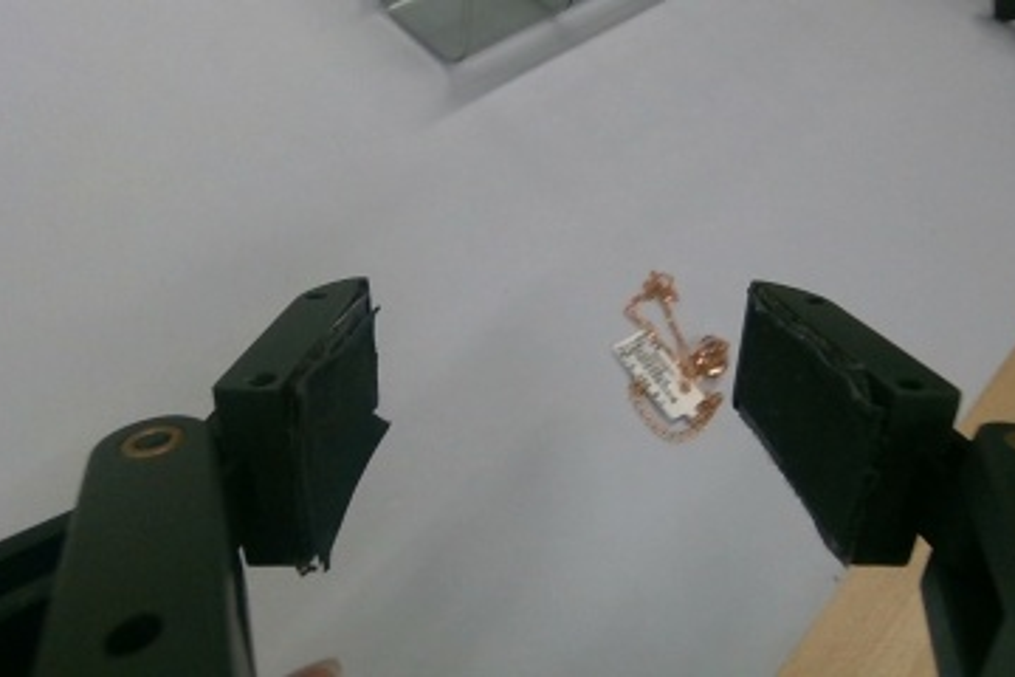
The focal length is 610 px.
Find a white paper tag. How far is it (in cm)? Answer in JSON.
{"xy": [644, 359], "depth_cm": 19.7}
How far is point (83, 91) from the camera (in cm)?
21.9
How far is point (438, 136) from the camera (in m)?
0.23
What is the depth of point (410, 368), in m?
0.18
